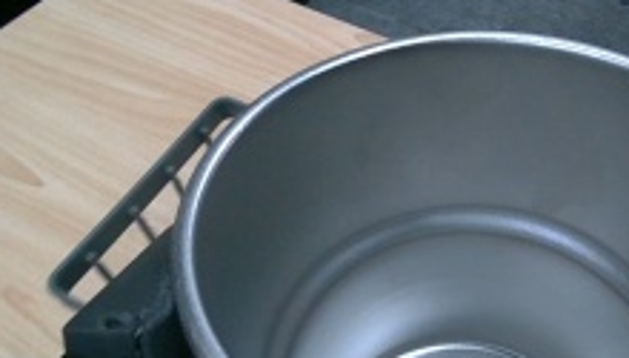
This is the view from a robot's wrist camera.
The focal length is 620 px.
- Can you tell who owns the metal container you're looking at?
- No, I can't tell who owns it from the picture.
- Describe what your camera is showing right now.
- I see the inside of an open, shiny grey metal container, with a dark slotted piece beside it and a light wood-grain surface behind.
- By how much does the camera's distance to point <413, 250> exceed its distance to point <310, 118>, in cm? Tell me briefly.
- 2.2cm, approximately.
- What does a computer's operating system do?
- It manages the computer's hardware and lets other programs run on it.
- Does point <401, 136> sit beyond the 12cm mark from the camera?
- no
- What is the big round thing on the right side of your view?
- An open metal container
